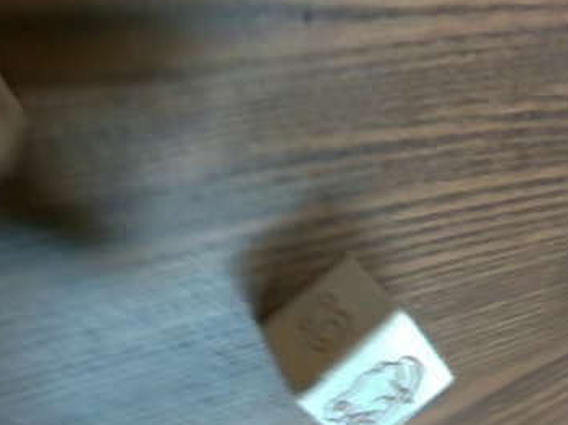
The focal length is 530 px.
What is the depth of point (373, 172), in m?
0.128
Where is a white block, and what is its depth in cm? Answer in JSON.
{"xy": [363, 369], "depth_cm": 11.4}
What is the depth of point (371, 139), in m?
0.123
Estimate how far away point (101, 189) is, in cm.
10.5
